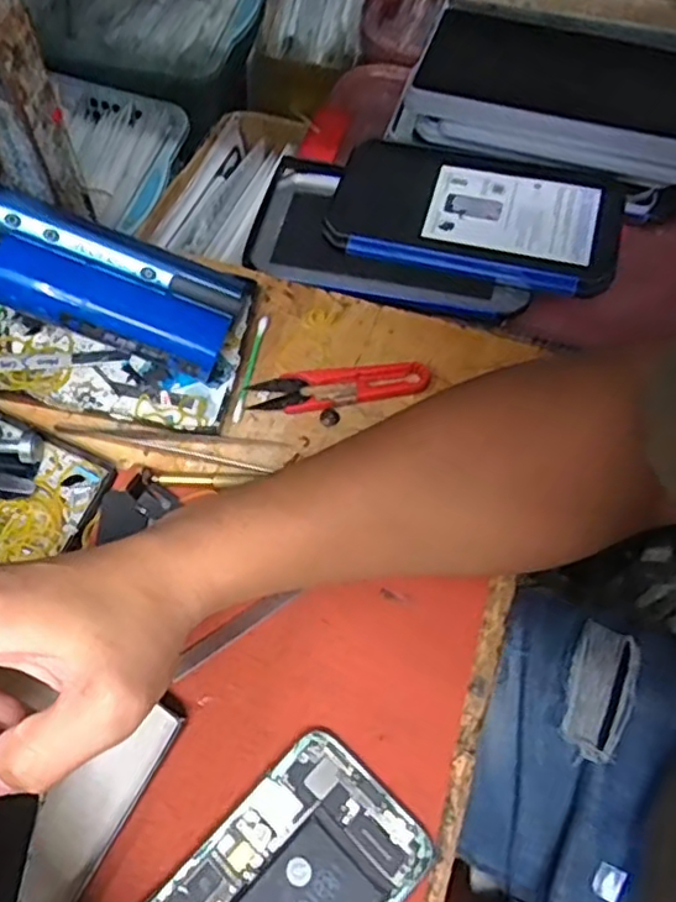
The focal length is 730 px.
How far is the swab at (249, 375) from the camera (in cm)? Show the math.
Endpoints: (264, 315), (235, 423)
Actual span ~ 6.6 cm
Span in the image = sqrt((264 - 235)**2 + (423 - 315)**2) = 112 px
Depth = focal length * actual span / span in the image = 730 * 6.6 / 112 = 43.0 cm
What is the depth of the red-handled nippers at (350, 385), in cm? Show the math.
Endpoints: (247, 399), (431, 378)
Actual span ~ 10.7 cm
Span in the image = sqrt((431 - 247)**2 + (399 - 378)**2) = 185 px
Depth = focal length * actual span / span in the image = 730 * 10.7 / 185 = 42.2 cm
